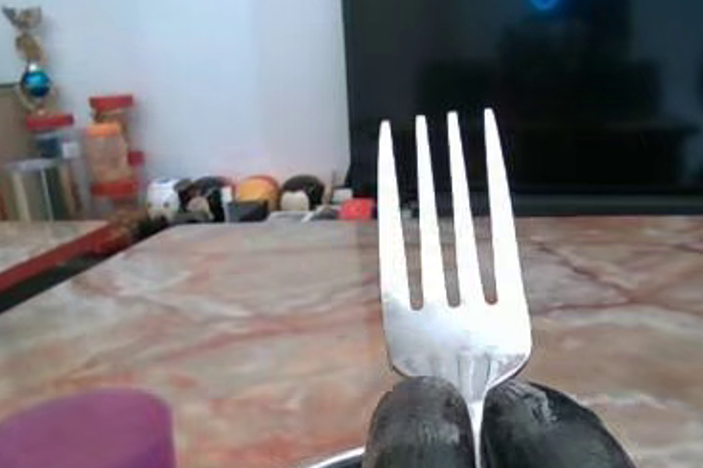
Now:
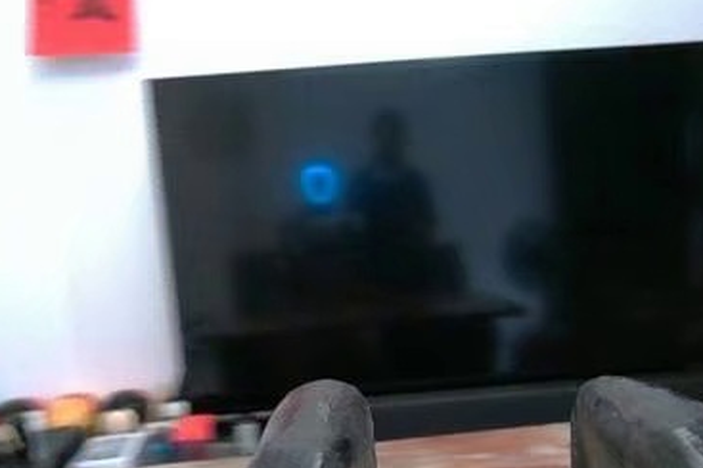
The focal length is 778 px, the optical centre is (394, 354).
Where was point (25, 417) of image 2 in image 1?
[220, 191]
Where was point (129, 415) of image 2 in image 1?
[303, 196]
